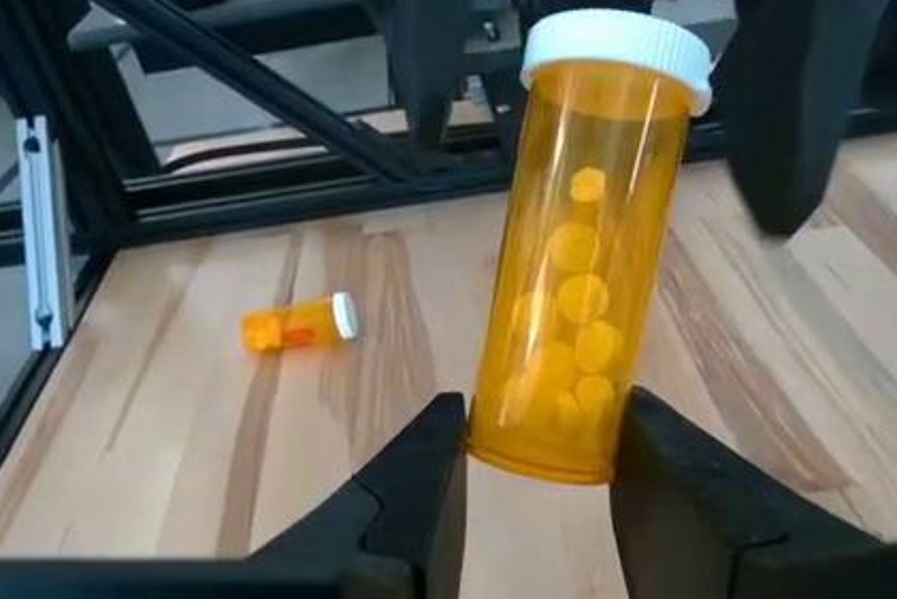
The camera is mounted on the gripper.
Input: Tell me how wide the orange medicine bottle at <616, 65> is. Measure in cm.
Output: about 2.2 centimeters
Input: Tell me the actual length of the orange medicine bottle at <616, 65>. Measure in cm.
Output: about 6.6 centimeters
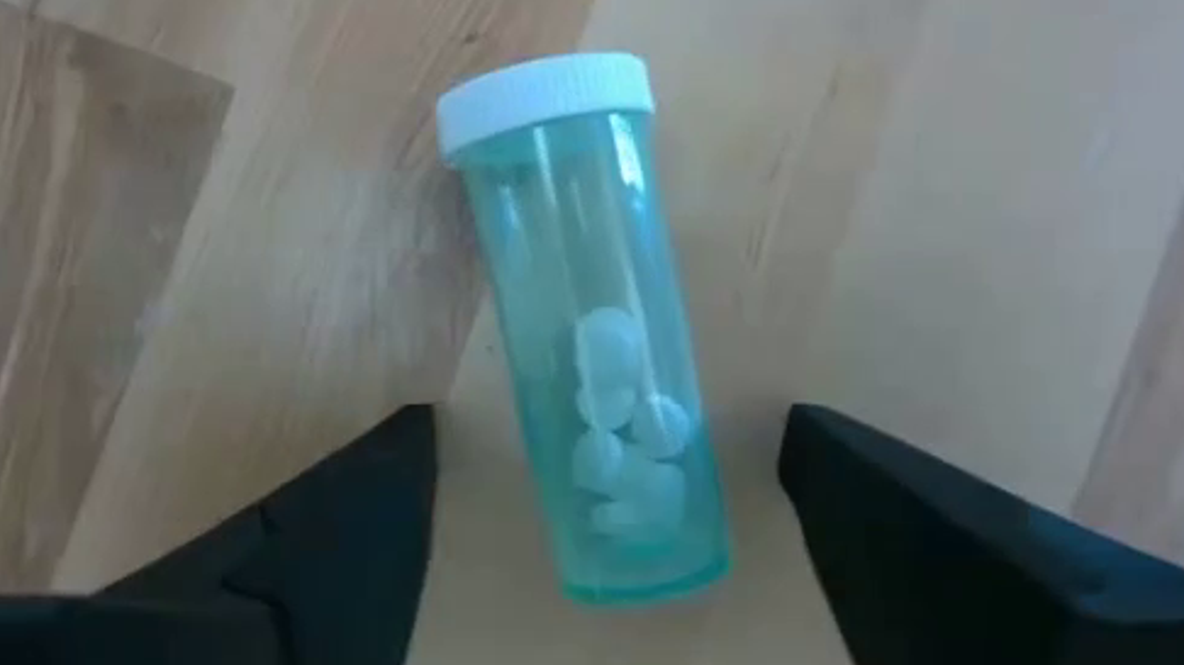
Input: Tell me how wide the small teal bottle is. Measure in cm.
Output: about 2.3 centimeters
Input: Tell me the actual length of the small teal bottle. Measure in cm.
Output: about 6.7 centimeters
